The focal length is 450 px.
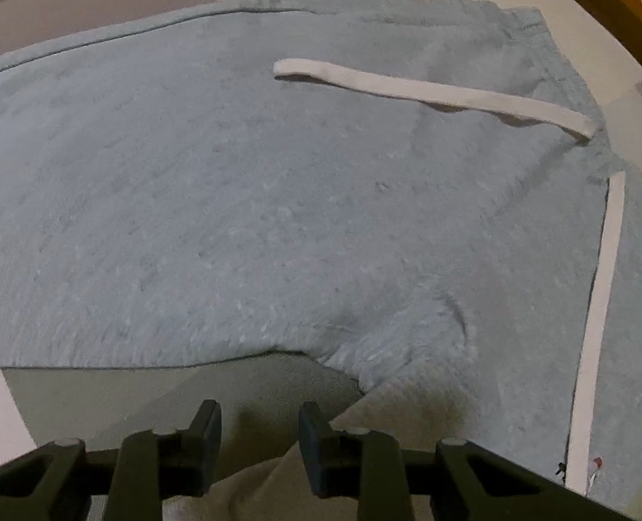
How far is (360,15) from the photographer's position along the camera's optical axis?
319 millimetres

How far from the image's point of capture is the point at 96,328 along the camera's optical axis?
0.644 ft

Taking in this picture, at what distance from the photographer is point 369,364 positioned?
21.5 cm

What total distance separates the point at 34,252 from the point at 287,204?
0.14 m

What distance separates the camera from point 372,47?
0.30 metres

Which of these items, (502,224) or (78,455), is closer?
(78,455)

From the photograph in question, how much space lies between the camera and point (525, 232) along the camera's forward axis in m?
0.27

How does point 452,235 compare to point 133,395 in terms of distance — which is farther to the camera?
point 452,235

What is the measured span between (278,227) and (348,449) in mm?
151

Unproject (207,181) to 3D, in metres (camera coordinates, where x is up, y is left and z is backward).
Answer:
(0.045, 0.062, -0.237)

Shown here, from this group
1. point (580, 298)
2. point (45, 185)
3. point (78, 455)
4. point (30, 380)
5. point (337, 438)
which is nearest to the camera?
point (78, 455)

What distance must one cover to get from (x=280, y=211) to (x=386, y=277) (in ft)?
0.22

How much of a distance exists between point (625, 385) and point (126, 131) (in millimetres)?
367

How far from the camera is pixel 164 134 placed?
0.791ft

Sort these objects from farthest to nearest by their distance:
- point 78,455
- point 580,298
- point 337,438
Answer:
point 580,298
point 337,438
point 78,455

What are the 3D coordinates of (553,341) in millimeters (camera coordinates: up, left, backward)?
(-46, -146, -244)

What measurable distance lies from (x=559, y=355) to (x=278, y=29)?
0.29 metres

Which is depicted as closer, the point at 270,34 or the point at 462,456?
the point at 462,456

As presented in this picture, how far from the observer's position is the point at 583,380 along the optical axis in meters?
0.24

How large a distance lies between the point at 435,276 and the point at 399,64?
16.6 centimetres

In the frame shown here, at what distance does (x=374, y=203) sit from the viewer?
25.4 cm

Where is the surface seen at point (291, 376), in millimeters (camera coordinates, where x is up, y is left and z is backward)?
(-55, 14, -206)

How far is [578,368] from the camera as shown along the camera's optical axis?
24.4 centimetres
